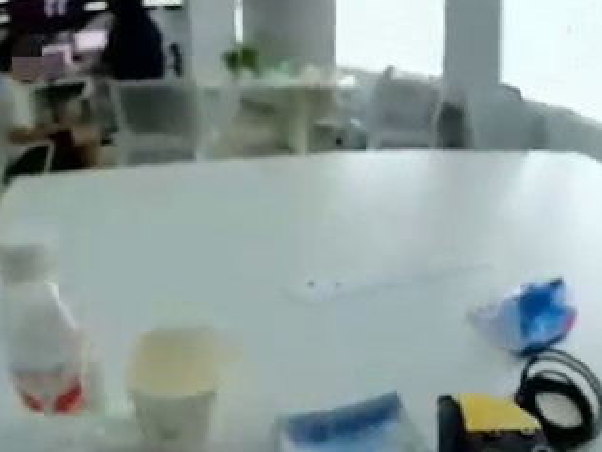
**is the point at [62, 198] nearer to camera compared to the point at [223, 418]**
Nope.

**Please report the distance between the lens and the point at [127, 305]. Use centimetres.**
The camera sees the point at [127, 305] at a depth of 40.5 centimetres.

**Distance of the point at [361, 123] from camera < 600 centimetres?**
Yep.

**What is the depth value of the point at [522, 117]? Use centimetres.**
The depth of the point at [522, 117] is 154.8 centimetres.

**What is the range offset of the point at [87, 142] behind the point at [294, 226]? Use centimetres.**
Depth-wise, the point at [87, 142] exceeds the point at [294, 226] by 140.3 centimetres.

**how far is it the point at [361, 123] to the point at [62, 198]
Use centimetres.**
In the real scene, the point at [361, 123] and the point at [62, 198] are separated by 216.8 centimetres, point to point.

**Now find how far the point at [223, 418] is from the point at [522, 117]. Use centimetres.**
The direct distance between the point at [522, 117] and the point at [223, 418] works out to 174.6 centimetres.

